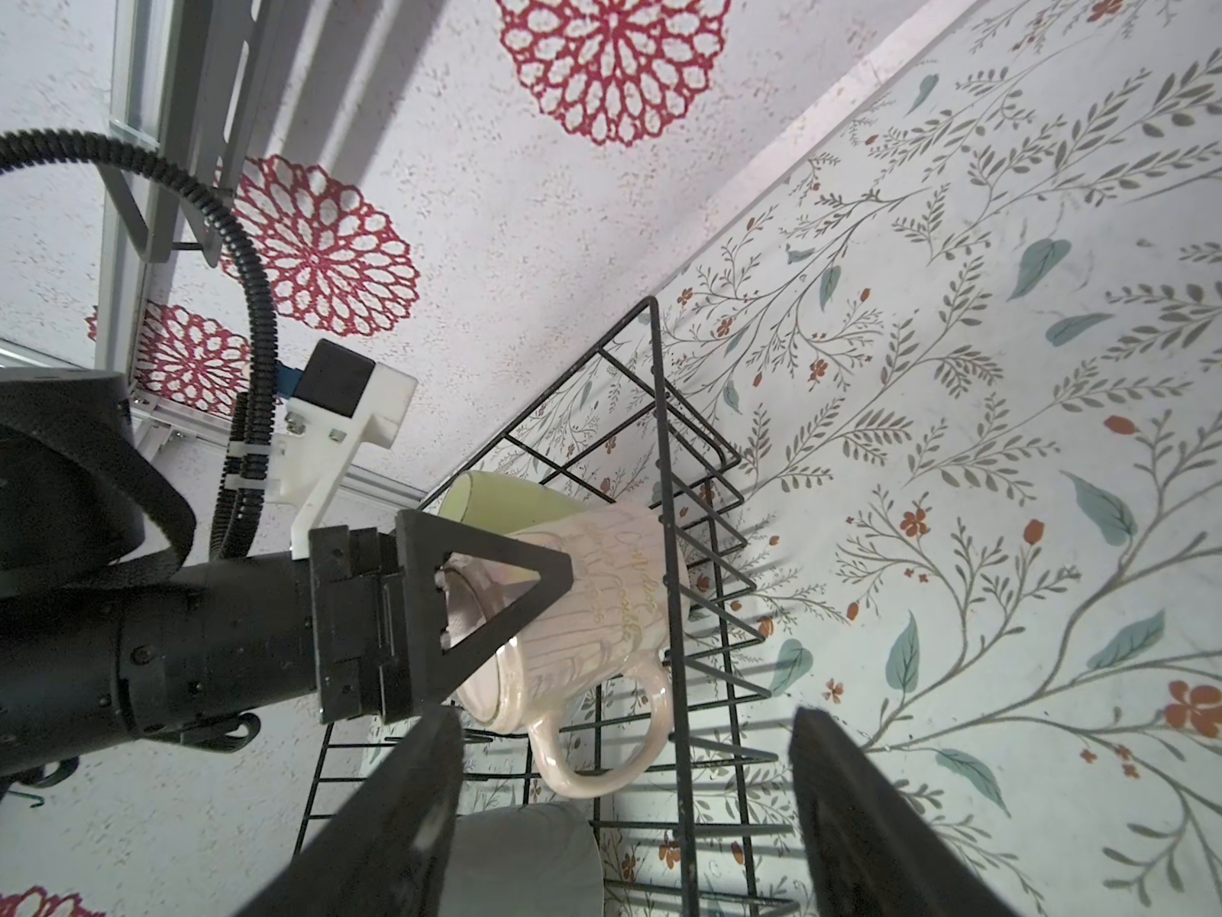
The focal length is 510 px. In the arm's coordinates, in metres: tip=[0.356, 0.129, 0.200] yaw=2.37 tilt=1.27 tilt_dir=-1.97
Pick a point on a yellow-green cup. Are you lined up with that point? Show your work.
Yellow-green cup: pixel (502, 504)
Where the gripper would land if it went straight down: (1008, 800)
Offset right in the image: about -0.220 m
Offset up in the image: about 0.172 m
Image right, in the arm's axes = (cos(yaw), sin(yaw)) = (cos(2.37), sin(2.37)) = (-0.717, 0.697)
Image up, in the arm's axes = (-sin(yaw), cos(yaw)) = (-0.697, -0.717)
Move = offset right * image right + offset up * image up = -0.220 * (-0.717, 0.697) + 0.172 * (-0.697, -0.717) = (0.038, -0.277) m
New position = tip + move = (0.356, 0.129) + (0.038, -0.277) = (0.394, -0.148) m
Length of the move = sqrt(0.038^2 + (-0.277)^2) = 0.280 m
Lined up (within 0.02 m)? 0.280 >= 0.02, so no
